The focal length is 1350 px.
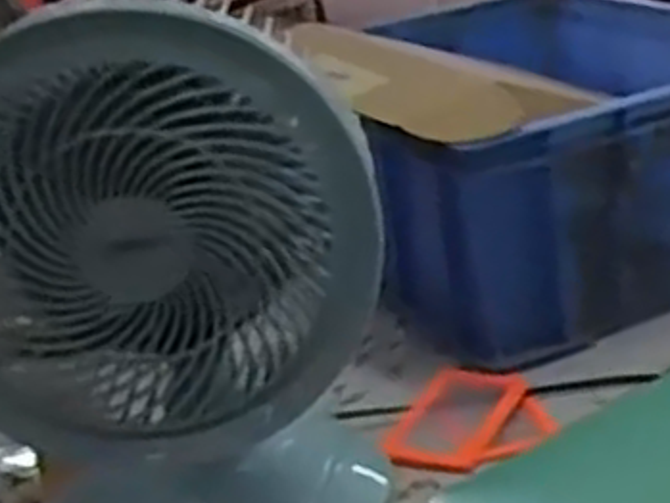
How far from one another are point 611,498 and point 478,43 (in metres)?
0.65

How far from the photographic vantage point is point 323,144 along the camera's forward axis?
63.2 cm

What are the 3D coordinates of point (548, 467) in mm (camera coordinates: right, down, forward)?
(115, 117, 730)

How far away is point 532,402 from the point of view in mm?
856

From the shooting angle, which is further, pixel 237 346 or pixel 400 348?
pixel 400 348

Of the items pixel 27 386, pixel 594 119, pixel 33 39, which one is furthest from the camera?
pixel 594 119

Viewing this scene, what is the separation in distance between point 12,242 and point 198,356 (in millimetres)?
102

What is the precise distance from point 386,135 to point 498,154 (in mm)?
81

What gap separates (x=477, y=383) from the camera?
0.87 m

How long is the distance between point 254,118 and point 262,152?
1.9cm

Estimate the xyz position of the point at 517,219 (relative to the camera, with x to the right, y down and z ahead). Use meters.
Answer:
(0.120, -0.021, 0.882)

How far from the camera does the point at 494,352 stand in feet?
2.98

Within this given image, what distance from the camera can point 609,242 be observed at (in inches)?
35.89

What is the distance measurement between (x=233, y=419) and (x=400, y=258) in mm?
310

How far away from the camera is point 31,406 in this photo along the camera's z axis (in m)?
0.75

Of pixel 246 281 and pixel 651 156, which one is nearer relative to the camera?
pixel 246 281

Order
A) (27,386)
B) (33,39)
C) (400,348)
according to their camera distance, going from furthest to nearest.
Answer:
1. (400,348)
2. (27,386)
3. (33,39)

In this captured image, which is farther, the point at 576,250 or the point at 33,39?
the point at 576,250

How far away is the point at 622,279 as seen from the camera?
92.5 centimetres

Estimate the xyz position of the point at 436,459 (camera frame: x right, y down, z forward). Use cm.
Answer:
(6.0, 12.2, 79.6)

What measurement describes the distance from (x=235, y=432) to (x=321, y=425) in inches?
3.77

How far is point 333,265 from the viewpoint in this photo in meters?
0.63

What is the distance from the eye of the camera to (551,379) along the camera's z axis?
2.869 ft
